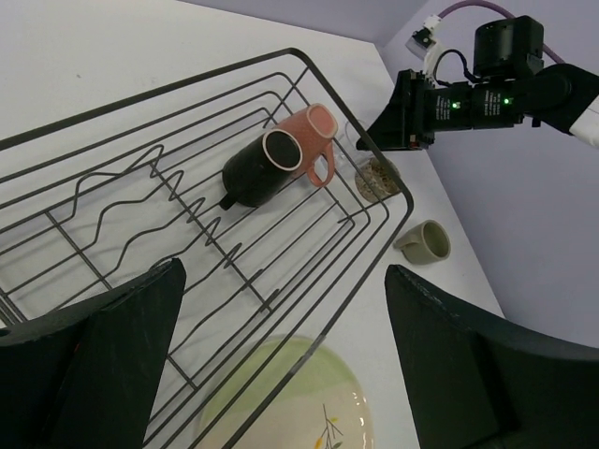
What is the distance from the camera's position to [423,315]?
0.10 meters

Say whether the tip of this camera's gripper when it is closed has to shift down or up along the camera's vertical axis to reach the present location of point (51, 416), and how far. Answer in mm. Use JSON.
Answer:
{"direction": "down", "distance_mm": 20}

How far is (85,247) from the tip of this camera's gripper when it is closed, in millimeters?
266

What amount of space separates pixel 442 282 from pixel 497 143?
0.29 m

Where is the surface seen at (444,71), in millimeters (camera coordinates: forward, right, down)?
(749, 301, -321)

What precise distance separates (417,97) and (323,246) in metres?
0.23

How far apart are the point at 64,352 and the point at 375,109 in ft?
2.33

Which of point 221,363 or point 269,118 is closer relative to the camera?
point 221,363

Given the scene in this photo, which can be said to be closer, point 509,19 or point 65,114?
point 65,114

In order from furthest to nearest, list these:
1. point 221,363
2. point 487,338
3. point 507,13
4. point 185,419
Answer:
point 507,13 > point 221,363 > point 185,419 > point 487,338

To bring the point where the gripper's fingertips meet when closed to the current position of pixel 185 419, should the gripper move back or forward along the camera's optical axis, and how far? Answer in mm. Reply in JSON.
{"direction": "forward", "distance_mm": 184}

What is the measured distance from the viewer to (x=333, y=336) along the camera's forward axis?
459mm

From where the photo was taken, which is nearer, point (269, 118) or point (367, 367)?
point (367, 367)

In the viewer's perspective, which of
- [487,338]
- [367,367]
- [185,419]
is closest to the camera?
[487,338]

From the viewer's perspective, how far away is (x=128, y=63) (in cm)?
44.0

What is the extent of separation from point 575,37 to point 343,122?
0.39 meters

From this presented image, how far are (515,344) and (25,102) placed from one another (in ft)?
1.47

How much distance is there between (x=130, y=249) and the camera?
36.0 centimetres

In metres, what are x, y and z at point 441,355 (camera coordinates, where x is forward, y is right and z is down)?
(0.091, 0.036, 0.032)

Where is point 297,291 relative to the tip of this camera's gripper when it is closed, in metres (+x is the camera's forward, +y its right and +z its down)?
(0.304, 0.005, 0.062)

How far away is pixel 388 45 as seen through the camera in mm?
829

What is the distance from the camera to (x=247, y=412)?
1.192ft

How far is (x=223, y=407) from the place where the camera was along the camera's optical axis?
13.85 inches

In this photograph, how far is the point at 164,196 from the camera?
0.40 m

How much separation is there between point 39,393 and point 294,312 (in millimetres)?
381

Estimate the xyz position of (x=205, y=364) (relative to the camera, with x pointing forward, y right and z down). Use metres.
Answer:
(0.358, -0.091, 0.135)

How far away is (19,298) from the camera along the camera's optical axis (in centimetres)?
29.8
